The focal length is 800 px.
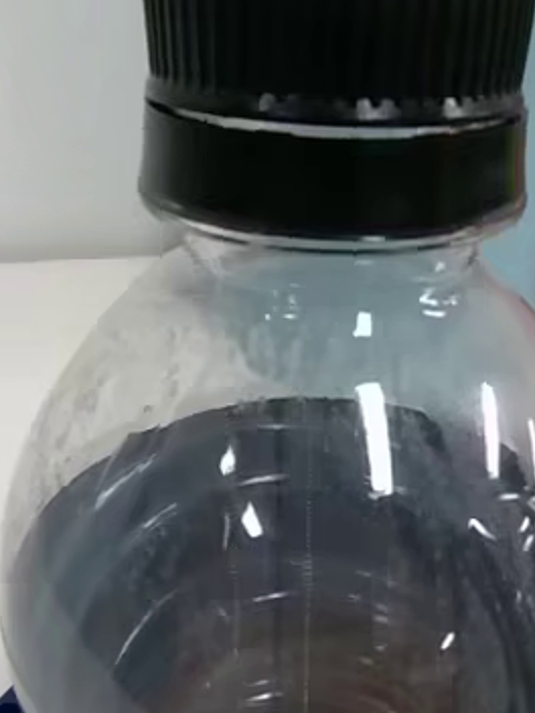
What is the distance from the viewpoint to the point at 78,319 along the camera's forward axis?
382mm

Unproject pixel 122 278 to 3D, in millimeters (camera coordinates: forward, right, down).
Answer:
(422, -75, -40)

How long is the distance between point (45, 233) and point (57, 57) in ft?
0.296

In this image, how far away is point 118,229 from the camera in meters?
0.444

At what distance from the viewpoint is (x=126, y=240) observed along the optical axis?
1.469 ft

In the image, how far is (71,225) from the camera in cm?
43.6

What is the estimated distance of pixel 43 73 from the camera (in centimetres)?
39.5

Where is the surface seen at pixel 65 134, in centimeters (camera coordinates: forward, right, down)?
(41.1, -10.0, -11.1)

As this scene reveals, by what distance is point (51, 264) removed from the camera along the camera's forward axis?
42.9cm

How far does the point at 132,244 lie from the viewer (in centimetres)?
45.0

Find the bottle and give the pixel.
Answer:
(327,553)

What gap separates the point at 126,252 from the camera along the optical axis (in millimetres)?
452
